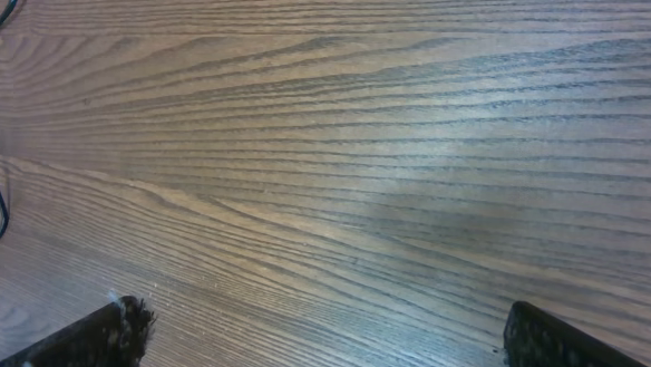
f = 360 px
> Estimate depth: the point at (0, 21). In mm, please.
Around 370 mm.
> Estimate depth: the point at (463, 306). In mm, please.
Around 209 mm.
> Estimate depth: the point at (391, 55). In mm, please.
Around 217 mm.
> Estimate depth: the point at (0, 213). In mm, please.
Around 393 mm.
> Estimate depth: the point at (346, 71). In mm, please.
Around 230 mm.
